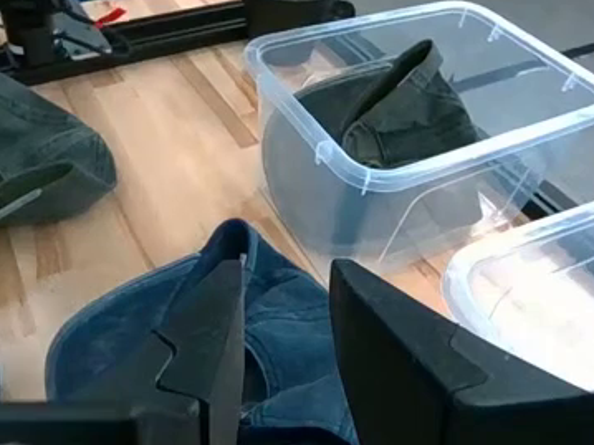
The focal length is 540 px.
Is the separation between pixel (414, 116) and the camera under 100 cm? yes
